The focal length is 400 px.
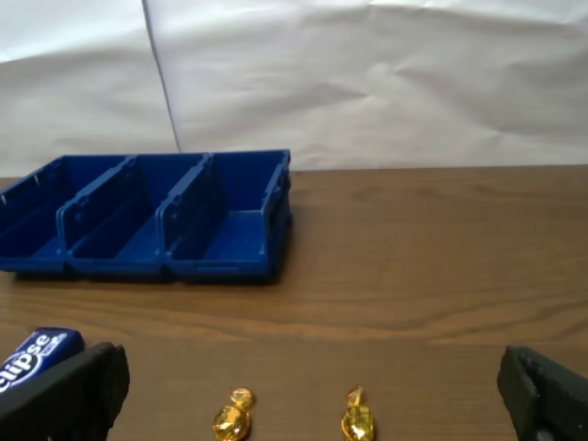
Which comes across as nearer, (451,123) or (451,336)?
(451,336)

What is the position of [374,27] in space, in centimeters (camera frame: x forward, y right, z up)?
(49.3, 10.0, 23.9)

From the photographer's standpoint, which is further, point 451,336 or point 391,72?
point 391,72

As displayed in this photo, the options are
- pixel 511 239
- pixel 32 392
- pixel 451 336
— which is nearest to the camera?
pixel 32 392

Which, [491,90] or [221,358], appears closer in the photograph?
[221,358]

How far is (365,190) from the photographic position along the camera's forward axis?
53.9 centimetres

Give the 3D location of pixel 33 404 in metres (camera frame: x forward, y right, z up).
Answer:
(0.070, -0.044, -0.031)

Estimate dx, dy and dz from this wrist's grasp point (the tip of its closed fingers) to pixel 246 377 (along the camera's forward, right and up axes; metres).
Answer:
(0.196, -0.040, -0.084)

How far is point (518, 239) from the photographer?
0.410 m

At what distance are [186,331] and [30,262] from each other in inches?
7.27

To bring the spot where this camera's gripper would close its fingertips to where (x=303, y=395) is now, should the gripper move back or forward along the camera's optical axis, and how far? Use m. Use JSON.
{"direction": "forward", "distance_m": 0.178}

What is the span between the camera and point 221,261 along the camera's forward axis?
0.366 m

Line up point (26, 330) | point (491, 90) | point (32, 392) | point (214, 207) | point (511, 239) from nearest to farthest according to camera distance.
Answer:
1. point (32, 392)
2. point (26, 330)
3. point (511, 239)
4. point (214, 207)
5. point (491, 90)

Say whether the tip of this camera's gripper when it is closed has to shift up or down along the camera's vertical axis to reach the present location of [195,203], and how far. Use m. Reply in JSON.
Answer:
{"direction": "up", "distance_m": 0.048}

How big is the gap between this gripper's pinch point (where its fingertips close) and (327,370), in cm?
21.0

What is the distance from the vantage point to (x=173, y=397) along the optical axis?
287 millimetres

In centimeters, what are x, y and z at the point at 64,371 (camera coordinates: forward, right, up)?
(8.0, -4.5, -3.0)

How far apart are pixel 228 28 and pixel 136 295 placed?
35.0 cm

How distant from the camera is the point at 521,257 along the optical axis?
0.384 meters

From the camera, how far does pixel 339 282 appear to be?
1.244 feet

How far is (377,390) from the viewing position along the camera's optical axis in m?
0.274

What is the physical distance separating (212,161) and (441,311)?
29.1cm

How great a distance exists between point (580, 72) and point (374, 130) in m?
0.266

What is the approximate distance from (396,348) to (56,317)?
0.302m

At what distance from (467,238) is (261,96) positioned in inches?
12.99

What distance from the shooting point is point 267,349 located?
31.6 centimetres

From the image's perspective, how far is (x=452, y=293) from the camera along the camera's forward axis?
35.0 cm
